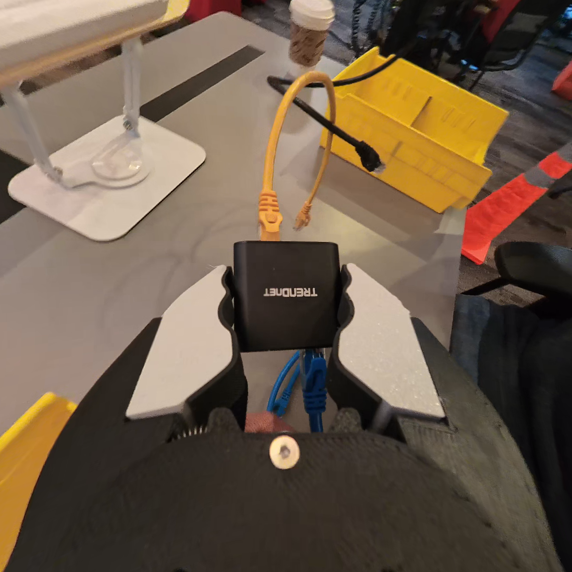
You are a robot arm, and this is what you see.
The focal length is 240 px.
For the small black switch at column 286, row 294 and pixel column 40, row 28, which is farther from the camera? pixel column 40, row 28
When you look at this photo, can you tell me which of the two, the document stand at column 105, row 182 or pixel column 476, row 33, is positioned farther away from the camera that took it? pixel column 476, row 33
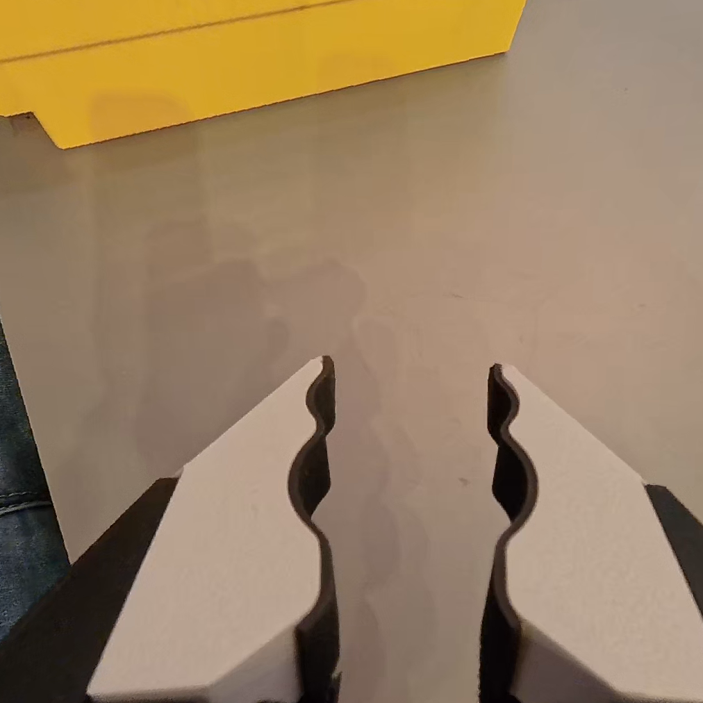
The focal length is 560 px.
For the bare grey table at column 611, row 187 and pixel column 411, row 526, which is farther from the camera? the bare grey table at column 611, row 187
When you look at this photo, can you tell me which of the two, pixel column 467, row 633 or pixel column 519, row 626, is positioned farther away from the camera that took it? pixel column 467, row 633
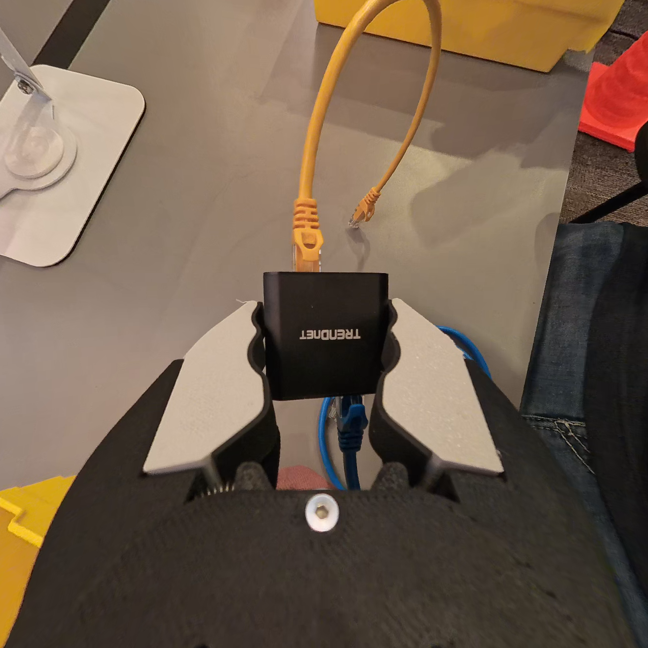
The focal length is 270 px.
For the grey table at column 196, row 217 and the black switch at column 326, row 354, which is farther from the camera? the grey table
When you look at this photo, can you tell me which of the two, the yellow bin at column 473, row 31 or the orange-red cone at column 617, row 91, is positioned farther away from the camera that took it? the orange-red cone
